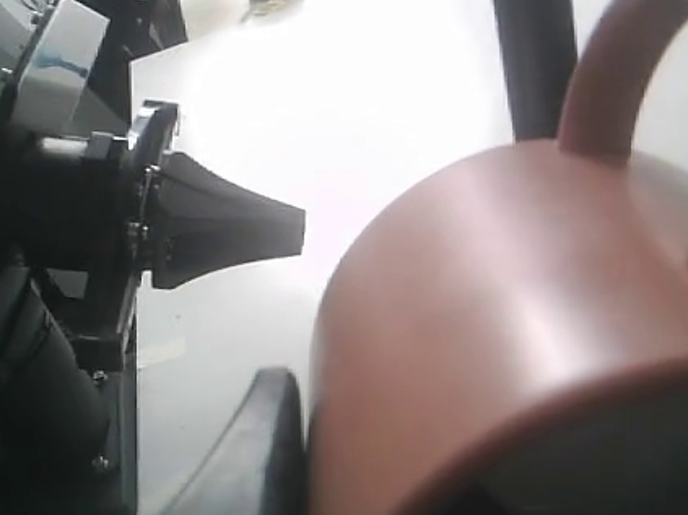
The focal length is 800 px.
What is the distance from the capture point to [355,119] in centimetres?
74.9

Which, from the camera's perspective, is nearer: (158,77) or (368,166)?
(368,166)

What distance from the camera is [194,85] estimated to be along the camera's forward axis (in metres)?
0.899

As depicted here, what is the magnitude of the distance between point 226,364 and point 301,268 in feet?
0.324

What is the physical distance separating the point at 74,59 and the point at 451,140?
1.314ft

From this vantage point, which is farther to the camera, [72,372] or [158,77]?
[158,77]

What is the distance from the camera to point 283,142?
747 mm

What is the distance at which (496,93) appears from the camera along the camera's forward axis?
0.723 metres

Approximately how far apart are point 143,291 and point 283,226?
0.788 ft

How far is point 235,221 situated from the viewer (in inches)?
15.78

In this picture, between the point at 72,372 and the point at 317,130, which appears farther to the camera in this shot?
the point at 317,130

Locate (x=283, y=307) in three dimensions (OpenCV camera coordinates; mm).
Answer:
(-42, 35, 559)

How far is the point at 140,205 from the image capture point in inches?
14.89

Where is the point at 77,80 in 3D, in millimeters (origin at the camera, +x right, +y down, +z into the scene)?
(-114, -76, 337)

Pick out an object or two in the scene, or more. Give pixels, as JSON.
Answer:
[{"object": "mug", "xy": [542, 301]}]

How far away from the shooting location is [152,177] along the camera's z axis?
38.2cm

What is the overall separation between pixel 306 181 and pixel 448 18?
319 mm

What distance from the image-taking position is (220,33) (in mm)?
1011
